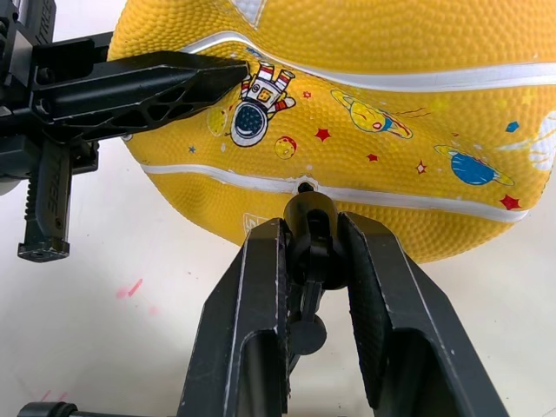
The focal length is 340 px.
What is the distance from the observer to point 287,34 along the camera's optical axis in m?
0.098

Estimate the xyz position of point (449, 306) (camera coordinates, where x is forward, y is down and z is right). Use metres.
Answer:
(0.064, 0.019, 0.032)

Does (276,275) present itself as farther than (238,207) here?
No

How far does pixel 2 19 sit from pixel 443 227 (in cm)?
16.9

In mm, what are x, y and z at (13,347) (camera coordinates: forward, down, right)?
(246, 104, -195)

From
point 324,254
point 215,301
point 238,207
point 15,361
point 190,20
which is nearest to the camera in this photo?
point 215,301

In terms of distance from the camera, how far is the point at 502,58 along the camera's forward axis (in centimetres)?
8.0

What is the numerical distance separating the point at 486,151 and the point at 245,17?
8.1cm

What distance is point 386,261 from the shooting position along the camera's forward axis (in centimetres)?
7.2

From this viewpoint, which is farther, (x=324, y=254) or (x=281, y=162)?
(x=281, y=162)

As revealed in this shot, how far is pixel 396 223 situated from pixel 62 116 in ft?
0.408

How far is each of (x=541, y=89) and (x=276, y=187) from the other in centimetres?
8.7

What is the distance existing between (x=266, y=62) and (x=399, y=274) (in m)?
0.091

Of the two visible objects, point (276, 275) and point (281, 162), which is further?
point (281, 162)

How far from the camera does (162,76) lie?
0.116 metres

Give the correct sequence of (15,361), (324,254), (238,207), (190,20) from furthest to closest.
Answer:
(15,361) > (238,207) > (190,20) > (324,254)

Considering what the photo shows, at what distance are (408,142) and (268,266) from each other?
6.7cm

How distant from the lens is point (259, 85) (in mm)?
128

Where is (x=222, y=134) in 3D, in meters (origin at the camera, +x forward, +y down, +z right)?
(0.138, -0.029, -0.023)

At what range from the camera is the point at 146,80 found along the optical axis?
116 millimetres

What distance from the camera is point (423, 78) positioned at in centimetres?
8.7

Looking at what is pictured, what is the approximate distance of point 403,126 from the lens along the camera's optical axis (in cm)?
10.9

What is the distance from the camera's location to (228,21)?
4.43 inches
